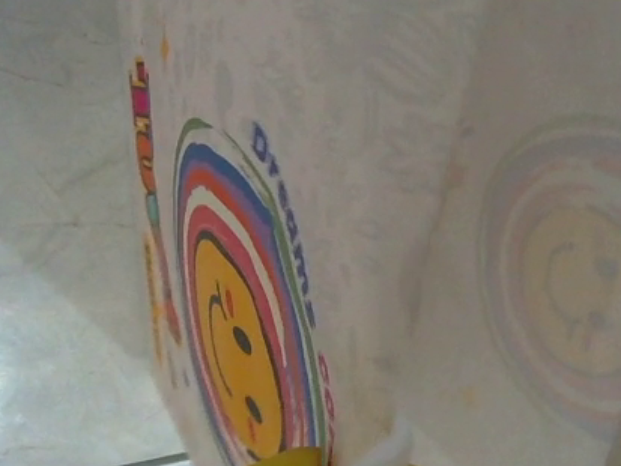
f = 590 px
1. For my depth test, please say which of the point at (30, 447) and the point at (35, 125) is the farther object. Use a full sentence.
Of the point at (30, 447) and the point at (35, 125), the one sitting further away is the point at (30, 447).
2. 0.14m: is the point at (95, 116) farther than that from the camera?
Yes
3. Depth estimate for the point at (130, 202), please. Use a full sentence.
The point at (130, 202) sits 0.308m from the camera.
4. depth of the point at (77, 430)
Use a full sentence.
The z-distance from the camera to the point at (77, 430) is 0.331m.
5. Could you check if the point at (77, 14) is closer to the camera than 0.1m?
No
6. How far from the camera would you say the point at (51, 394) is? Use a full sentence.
The point at (51, 394) is at a depth of 0.320m.
